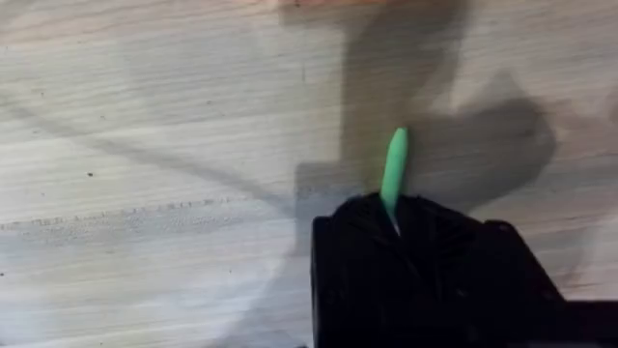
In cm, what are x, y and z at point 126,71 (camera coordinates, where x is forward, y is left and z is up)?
(16.6, 8.5, 5.0)

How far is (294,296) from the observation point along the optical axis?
23.7cm

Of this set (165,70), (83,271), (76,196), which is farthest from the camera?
(83,271)

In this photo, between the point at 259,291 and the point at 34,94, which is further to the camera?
the point at 259,291

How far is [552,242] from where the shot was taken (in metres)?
0.233

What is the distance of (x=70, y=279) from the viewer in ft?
0.711

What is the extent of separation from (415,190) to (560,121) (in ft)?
0.284

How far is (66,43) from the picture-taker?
0.159 m

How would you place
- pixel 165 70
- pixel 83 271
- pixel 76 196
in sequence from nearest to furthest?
pixel 165 70 → pixel 76 196 → pixel 83 271

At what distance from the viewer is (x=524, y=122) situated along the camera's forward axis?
19.3 centimetres

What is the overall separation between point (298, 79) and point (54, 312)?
216mm

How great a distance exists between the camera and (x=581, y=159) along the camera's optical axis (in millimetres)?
206

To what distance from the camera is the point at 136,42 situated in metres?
0.161

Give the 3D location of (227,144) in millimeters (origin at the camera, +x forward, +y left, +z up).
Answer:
(186, 42, 17)

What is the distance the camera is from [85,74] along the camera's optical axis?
0.165m

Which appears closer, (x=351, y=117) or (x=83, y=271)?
(x=351, y=117)

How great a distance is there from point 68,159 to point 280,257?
129 millimetres

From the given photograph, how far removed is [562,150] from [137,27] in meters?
0.234

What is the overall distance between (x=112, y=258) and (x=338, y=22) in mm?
185

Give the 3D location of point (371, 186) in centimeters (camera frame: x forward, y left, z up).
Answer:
(20.4, -3.8, -0.5)

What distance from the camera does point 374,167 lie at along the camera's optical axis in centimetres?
19.9

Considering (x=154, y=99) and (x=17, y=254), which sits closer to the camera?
(x=154, y=99)

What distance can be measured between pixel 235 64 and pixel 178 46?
2.7 centimetres
